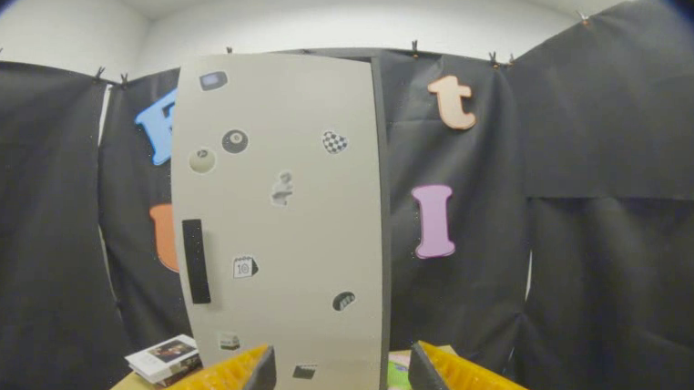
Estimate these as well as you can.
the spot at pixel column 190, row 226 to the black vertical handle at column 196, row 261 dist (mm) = 56
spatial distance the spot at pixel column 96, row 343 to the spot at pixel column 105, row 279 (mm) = 300
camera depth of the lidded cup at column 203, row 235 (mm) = No lidded cup in this image.
